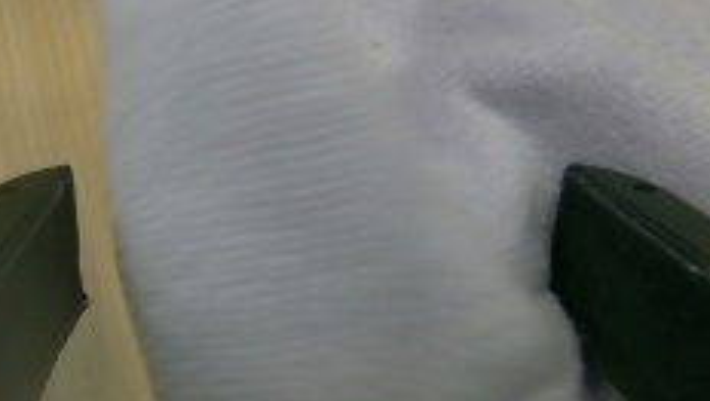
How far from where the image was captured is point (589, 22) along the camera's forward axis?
0.437ft

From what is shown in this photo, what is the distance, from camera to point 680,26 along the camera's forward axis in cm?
13.7

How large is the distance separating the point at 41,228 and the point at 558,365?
7.0 centimetres

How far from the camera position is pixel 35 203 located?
8.1 cm

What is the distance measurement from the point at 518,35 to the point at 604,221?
54mm

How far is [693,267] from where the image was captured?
0.078m

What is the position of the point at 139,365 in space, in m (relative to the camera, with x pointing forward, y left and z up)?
(0.111, 0.037, -0.028)

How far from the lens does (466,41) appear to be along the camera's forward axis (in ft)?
0.446

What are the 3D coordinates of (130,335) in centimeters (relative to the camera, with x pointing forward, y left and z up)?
(10.9, 3.8, -2.3)

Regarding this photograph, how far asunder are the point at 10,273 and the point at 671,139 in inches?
3.61

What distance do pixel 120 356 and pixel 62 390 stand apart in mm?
16

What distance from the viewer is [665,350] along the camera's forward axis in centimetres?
8.1

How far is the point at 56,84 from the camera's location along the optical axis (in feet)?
0.473

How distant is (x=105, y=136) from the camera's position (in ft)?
0.434

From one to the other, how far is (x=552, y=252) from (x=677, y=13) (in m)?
0.067

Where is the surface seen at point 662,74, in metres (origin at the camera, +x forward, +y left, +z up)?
(0.125, -0.054, 0.022)

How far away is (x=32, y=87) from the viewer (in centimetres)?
14.5
